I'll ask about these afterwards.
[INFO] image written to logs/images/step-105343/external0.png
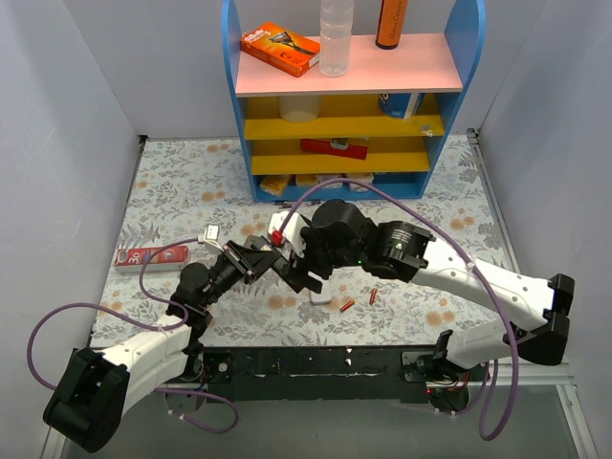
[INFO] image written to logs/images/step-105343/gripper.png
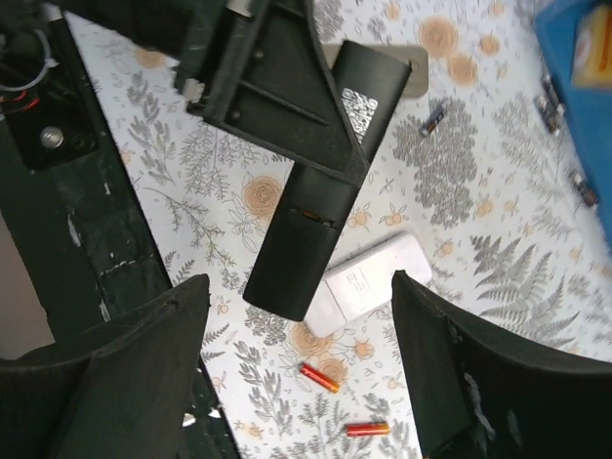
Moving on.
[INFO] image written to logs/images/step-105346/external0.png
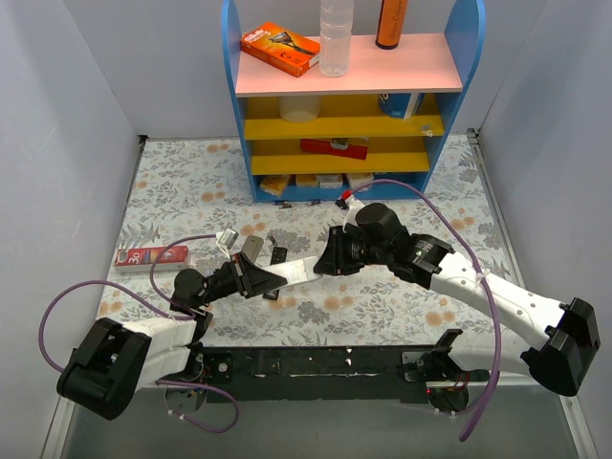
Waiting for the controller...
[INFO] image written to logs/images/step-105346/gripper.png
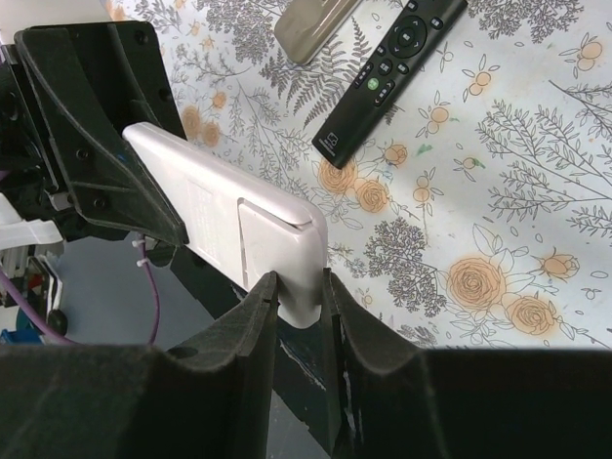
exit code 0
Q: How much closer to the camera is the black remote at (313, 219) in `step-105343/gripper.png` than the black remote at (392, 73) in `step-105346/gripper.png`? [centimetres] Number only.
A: 7.8
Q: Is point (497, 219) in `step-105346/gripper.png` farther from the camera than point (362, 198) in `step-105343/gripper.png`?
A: no
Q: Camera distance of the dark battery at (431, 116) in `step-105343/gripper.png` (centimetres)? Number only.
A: 38.6
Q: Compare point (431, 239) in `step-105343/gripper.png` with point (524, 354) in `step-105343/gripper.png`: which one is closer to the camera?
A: point (524, 354) in `step-105343/gripper.png`
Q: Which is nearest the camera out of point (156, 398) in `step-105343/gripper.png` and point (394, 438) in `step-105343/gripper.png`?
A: point (156, 398) in `step-105343/gripper.png`
